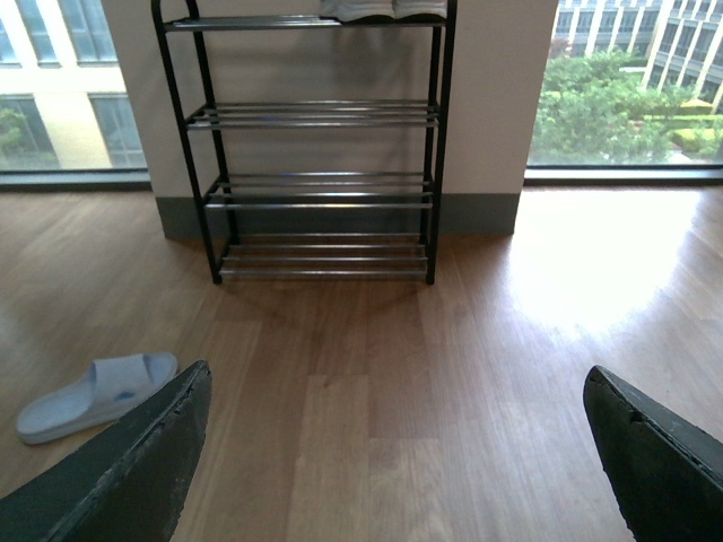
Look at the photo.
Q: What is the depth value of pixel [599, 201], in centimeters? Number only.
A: 139.4
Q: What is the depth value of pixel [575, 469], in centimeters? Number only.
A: 63.0
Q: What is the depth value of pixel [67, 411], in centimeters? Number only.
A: 70.8
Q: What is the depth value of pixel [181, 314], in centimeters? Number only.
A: 93.1
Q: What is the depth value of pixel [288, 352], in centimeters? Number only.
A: 83.1
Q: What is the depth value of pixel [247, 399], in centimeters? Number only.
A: 73.9
